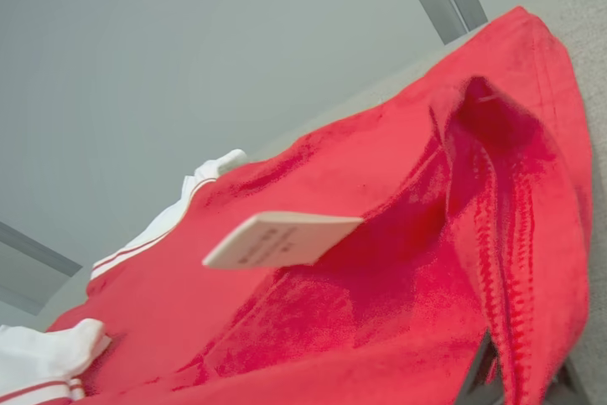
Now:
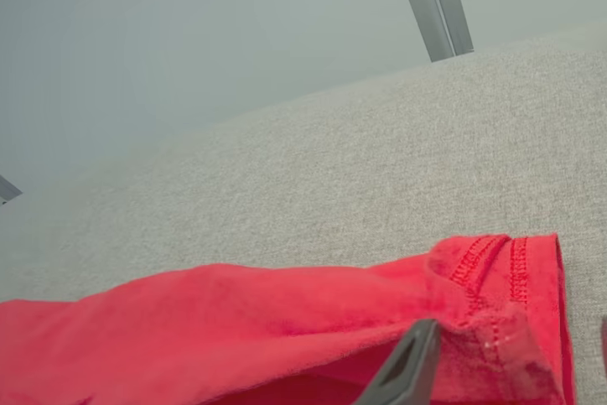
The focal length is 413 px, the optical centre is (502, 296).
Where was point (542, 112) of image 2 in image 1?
out of view
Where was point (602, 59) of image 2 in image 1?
out of view
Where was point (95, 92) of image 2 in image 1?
[126, 160]
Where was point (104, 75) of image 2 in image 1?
[131, 140]
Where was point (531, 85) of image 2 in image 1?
[588, 25]
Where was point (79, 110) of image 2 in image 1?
[116, 180]
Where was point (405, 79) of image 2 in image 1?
[427, 63]
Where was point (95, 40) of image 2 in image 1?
[114, 107]
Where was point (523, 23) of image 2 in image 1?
out of view
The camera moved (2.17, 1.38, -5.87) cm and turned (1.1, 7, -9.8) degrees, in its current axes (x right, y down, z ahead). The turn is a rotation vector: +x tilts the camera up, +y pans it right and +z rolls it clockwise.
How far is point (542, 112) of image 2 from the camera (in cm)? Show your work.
In image 1: out of view, so can't triangulate
Estimated depth: about 25.3 cm
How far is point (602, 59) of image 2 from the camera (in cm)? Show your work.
In image 1: out of view, so can't triangulate
Estimated depth: about 28.2 cm
